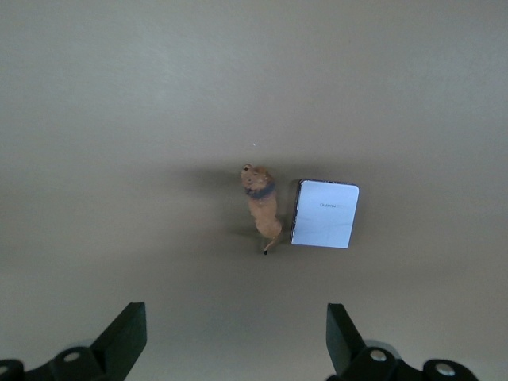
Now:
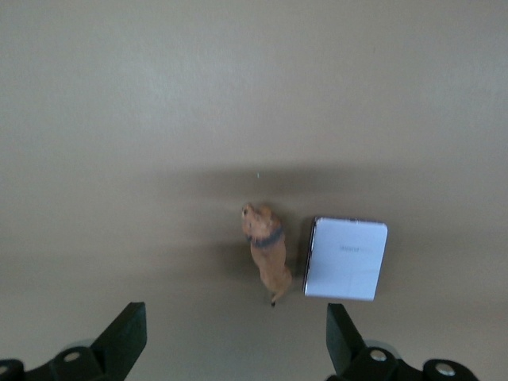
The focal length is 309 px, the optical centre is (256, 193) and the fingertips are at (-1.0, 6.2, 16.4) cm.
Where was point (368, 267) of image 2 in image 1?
[343, 220]
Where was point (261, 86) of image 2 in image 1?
[257, 69]
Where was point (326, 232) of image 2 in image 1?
[309, 192]
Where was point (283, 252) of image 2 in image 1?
[275, 205]
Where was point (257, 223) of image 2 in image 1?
[255, 177]
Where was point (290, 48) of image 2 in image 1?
[281, 38]
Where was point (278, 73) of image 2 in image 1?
[271, 59]
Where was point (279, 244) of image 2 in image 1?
[271, 198]
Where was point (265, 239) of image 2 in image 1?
[262, 189]
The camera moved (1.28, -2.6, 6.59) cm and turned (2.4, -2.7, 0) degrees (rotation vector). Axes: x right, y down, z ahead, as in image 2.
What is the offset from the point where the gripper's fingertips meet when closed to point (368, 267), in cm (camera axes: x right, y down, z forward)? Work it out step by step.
In image 1: (343, 220)
Lens distortion: small
With the camera's turn undone = (343, 220) rotated by (-2.4, 2.7, 0) degrees = (359, 234)
Shift in y = 234 - 267 = -33 px
Pixels from centre = 234 - 193 = 41 px
Depth = (focal length * move down - pixels from centre * move ahead) / shift = (309 * (-2.6) - 41 * 6.59) / (-33) = (-803.4 - 270.19) / (-33) = -1073.59 / (-33) = 32.5 cm
Right of the camera ≈ 11.9 cm
Down from the camera ≈ 7.7 cm
Offset = (right, down, depth) - fingertips = (11.9, 7.7, 32.5) - (-1.0, 6.2, 16.4) = (12.9, 1.5, 16.1) cm
Between the fingers? no
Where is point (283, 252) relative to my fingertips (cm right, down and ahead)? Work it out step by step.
In image 1: (275, 205)
Lens distortion: small
With the camera's turn undone = (275, 205) rotated by (-2.4, 2.7, 0) degrees = (290, 218)
Shift in y = 218 - 252 = -34 px
Pixels from centre = 218 - 193 = 25 px
Depth = (focal length * move down - pixels from centre * move ahead) / shift = (309 * (-2.6) - 25 * 6.59) / (-34) = (-803.4 - 164.75) / (-34) = -968.15 / (-34) = 28.5 cm
Right of the camera = (x - centre x) * depth / focal length = (283 - 256) * 28.5 / 309 = 2.5 cm
Down from the camera = (y - centre y) * depth / focal length = (252 - 193) * 28.5 / 309 = 5.4 cm
Offset = (right, down, depth) - fingertips = (2.5, 5.4, 28.5) - (-1.0, 6.2, 16.4) = (3.5, -0.8, 12.1) cm
Between the fingers? no
